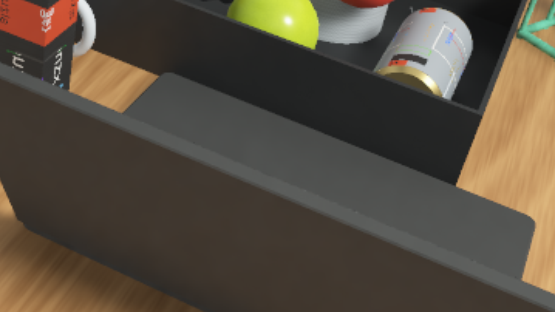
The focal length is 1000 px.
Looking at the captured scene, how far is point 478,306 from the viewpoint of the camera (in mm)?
460

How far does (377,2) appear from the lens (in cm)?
85.7

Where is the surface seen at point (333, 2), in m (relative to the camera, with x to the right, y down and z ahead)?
(0.050, -0.139, 0.899)

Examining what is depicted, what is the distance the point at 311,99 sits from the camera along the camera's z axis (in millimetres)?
789

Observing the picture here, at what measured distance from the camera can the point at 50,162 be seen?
544mm

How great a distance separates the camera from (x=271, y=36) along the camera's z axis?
77.2 cm

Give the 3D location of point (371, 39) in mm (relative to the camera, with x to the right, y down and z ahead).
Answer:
(89, -110, 944)

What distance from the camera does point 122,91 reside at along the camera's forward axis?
2.635 feet

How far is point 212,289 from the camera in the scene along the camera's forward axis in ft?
1.964

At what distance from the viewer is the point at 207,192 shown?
0.485m

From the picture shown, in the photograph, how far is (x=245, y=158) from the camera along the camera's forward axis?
74.9 cm
